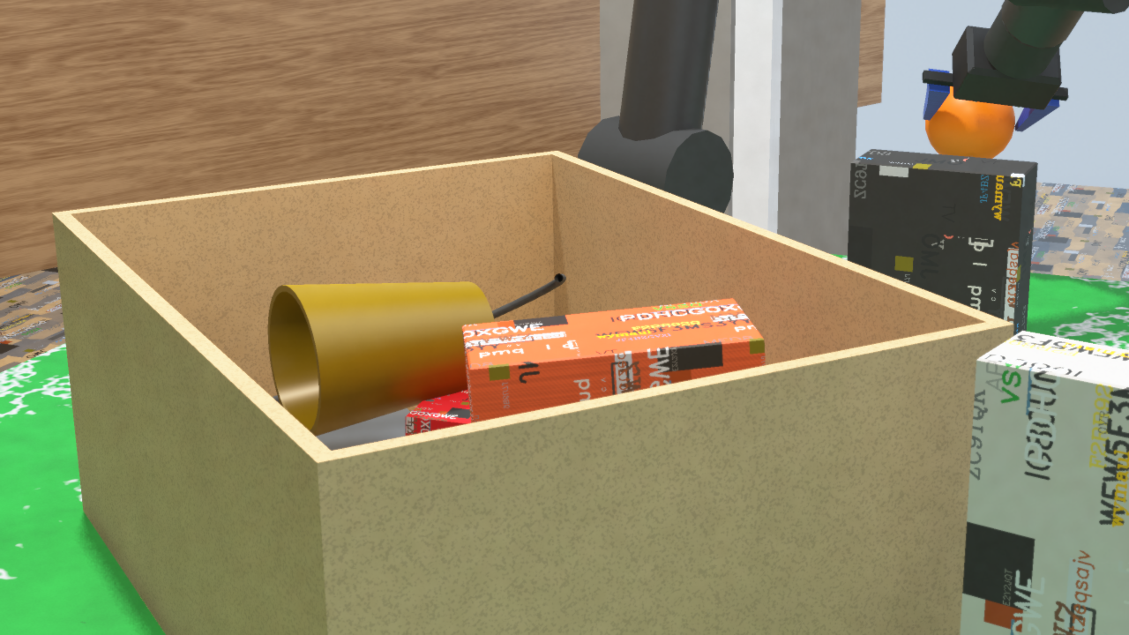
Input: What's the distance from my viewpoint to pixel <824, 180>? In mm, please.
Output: 2700
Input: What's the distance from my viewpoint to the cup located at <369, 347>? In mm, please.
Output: 800
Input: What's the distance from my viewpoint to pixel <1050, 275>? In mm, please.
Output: 1383
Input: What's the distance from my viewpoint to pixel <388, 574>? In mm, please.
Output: 599
